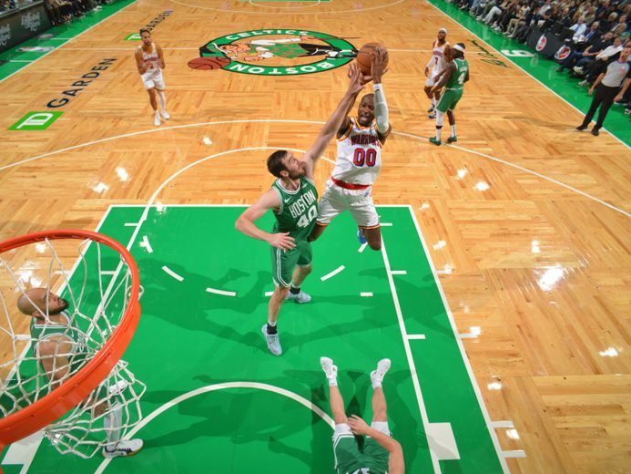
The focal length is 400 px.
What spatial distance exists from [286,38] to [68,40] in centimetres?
763

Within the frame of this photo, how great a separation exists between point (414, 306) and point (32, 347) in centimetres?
433

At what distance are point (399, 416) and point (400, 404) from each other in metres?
0.13

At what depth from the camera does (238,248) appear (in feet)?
18.8

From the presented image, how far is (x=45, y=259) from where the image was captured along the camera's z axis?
5.47 m

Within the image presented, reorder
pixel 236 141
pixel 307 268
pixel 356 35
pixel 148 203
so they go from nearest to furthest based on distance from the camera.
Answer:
pixel 307 268
pixel 148 203
pixel 236 141
pixel 356 35

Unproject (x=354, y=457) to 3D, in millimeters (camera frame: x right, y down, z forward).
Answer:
(306, 1728, 3166)

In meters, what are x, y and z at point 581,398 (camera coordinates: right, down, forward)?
(2.70, 1.64, 4.14)

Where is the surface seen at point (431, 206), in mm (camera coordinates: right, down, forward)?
(1902, -504, 6651)

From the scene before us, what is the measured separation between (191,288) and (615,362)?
497cm

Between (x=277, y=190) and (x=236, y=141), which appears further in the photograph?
(x=236, y=141)

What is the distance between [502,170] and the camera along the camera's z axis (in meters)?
7.61

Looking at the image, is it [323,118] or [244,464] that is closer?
[244,464]

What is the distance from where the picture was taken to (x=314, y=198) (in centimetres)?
373

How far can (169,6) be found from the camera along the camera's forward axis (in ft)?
60.5

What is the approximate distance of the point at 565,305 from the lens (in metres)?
5.11

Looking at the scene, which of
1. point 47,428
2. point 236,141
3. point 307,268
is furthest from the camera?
point 236,141

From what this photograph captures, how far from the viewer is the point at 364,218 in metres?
4.83

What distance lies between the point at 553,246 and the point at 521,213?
80 centimetres

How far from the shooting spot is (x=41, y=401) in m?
2.08

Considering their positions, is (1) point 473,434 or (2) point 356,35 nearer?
(1) point 473,434

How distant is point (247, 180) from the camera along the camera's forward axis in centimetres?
707

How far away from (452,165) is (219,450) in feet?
20.7
